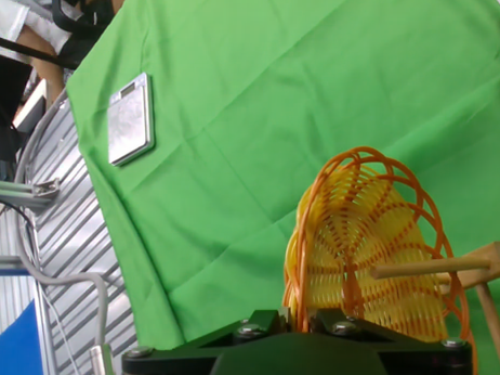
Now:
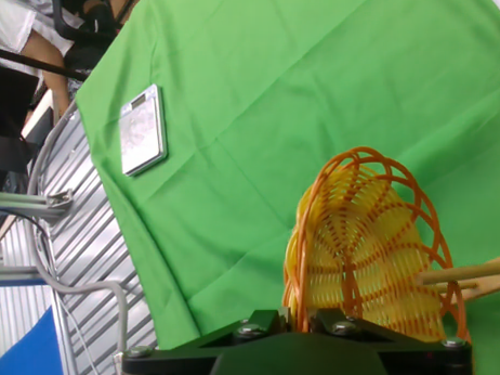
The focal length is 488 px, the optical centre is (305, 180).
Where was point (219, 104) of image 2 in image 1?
[207, 94]
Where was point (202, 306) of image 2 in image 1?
[183, 300]
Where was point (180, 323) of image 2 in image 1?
[160, 317]
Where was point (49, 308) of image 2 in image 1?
[32, 299]
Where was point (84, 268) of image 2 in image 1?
[68, 259]
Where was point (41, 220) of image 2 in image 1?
[27, 209]
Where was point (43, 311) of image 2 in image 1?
[27, 302]
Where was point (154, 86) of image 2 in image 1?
[143, 74]
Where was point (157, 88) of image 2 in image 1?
[147, 76]
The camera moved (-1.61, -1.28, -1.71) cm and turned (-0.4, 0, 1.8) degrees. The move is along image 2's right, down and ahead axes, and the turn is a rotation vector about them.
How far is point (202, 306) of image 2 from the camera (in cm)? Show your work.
Same point in image 1: (183, 300)
Lens distortion: small
With the camera's turn undone = (183, 300) rotated by (0.4, 0, -1.8) degrees = (187, 300)
Shift in x = 187 - 202 = -15 px
Pixels from centre = 187 - 305 = -118 px
Depth = (focal length × move right - pixels from centre × move ahead) / shift = (488 × (-1.61) - (-118) × (-1.71)) / (-15) = (-785.68 - 201.78) / (-15) = -987.46 / (-15) = 65.8 cm
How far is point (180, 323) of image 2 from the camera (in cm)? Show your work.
Same point in image 1: (160, 317)
Lens distortion: small
With the camera's turn undone = (160, 317) rotated by (0.4, 0, -1.8) degrees = (165, 318)
Shift in x = 165 - 180 = -15 px
Pixels from centre = 165 - 305 = -140 px
Depth = (focal length × move right - pixels from centre × move ahead) / shift = (488 × (-1.61) - (-140) × (-1.71)) / (-15) = (-785.68 - 239.4) / (-15) = -1025.08 / (-15) = 68.3 cm
